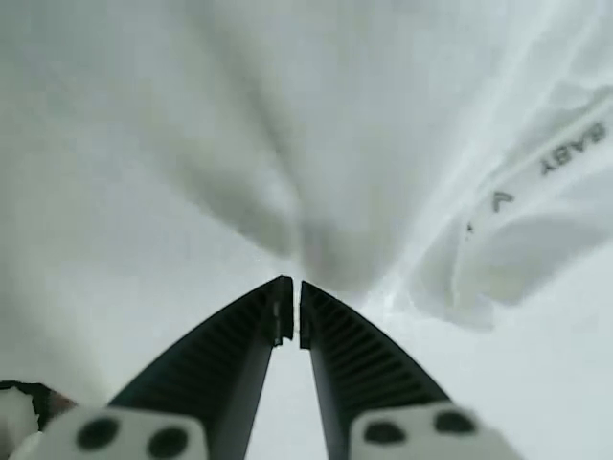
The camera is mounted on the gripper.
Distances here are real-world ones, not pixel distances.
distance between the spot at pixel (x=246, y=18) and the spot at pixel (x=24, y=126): 0.081m
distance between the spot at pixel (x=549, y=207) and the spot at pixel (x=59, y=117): 0.149m
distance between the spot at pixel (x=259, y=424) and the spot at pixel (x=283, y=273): 0.085m
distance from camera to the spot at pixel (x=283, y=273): 0.151m
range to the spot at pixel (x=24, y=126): 0.136m
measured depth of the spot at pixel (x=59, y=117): 0.132m
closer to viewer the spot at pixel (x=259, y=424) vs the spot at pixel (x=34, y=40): the spot at pixel (x=34, y=40)
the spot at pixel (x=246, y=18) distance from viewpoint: 0.110m
